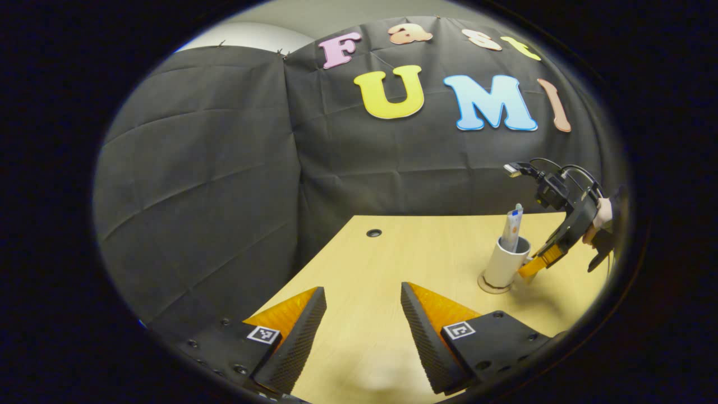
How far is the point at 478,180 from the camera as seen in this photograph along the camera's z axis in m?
0.681

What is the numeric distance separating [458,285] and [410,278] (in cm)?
12.7

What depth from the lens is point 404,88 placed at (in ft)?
2.299

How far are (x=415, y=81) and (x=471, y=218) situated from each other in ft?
2.643

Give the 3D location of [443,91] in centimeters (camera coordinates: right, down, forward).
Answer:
(41.6, -63.9, 62.8)

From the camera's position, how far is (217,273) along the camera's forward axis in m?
0.554

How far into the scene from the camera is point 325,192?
1.040 meters

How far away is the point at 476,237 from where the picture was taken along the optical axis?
52.8 centimetres

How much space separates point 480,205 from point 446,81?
718 millimetres

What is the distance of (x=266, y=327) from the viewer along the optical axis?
0.071m

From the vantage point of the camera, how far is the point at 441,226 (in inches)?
25.67

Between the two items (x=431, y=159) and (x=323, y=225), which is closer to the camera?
(x=431, y=159)

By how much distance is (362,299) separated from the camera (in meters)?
0.374

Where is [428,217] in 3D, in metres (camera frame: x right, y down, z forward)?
(0.312, 0.054, 0.756)

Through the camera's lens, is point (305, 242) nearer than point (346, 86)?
No

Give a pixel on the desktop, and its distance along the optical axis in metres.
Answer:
(392,252), 0.548 metres

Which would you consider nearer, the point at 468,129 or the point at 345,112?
the point at 468,129

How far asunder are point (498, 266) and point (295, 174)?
3.540 feet
